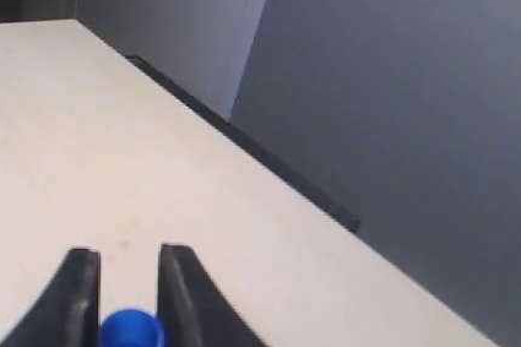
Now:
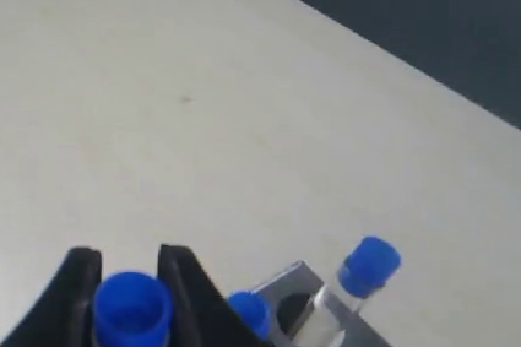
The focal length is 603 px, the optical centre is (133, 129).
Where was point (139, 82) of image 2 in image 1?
[83, 222]
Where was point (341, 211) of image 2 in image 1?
out of view
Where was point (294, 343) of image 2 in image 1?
out of view
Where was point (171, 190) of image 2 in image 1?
hidden
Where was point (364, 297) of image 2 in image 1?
out of view
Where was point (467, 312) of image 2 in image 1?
out of view
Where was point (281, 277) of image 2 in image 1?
out of view
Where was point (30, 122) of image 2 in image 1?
out of view
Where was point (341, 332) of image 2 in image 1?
out of view
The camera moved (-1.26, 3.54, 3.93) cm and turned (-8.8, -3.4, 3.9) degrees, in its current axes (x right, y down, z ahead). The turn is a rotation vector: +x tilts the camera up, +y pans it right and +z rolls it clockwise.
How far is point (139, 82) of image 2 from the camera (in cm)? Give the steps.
Same point in image 1: (83, 222)
Lens distortion: small
With the camera's turn undone = (83, 222) rotated by (8.8, 3.4, -3.9) degrees = (123, 130)
Shift in y = 130 − 82 = 48 px
Pixels from centre = 130 − 129 = 1 px
Depth = (focal length × move down − pixels from centre × move ahead) / shift = (603 × 3.54 − 1 × 3.93) / 48 = (2134.62 − 3.93) / 48 = 2130.69 / 48 = 44.4 cm
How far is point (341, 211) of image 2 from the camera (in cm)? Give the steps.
Same point in image 1: out of view, so can't triangulate
Depth ≈ 35.7 cm
